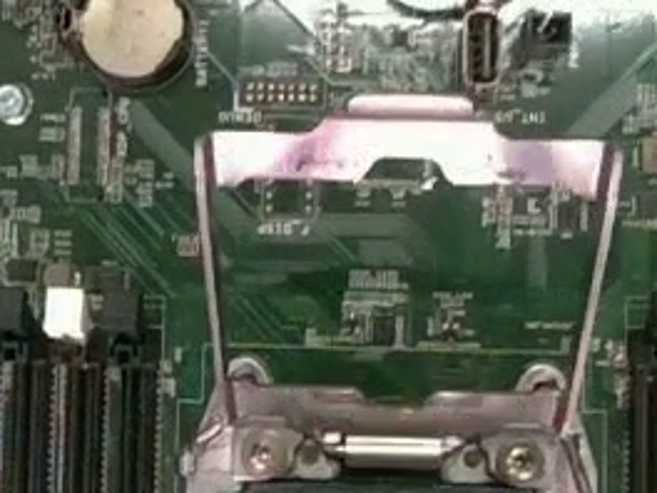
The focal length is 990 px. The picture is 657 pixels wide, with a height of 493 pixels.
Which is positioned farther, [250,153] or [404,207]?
[404,207]

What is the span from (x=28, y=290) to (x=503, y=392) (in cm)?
9.1

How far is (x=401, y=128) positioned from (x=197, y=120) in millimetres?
63

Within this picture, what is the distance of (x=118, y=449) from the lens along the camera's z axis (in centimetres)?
18.4

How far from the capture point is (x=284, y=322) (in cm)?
18.6

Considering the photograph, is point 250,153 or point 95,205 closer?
point 250,153

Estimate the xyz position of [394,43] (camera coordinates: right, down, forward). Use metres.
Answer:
(0.013, -0.039, 0.189)

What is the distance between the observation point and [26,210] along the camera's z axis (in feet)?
0.62

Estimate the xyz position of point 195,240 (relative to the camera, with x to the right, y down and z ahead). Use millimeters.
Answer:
(-25, -1, 187)

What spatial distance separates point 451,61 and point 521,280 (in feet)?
0.14

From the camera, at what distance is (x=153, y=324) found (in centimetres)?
18.6

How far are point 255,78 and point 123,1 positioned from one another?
2.8 centimetres

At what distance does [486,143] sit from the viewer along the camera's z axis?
0.456 feet

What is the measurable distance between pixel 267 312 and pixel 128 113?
1.83 inches

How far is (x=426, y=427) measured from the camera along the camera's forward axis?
0.587 feet

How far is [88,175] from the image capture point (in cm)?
19.0

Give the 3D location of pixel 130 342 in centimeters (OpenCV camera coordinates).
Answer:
(-3.6, 1.7, 18.0)

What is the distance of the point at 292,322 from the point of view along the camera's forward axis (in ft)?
0.61

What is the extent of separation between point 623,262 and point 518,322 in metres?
0.02

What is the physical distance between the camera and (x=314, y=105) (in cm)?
18.9
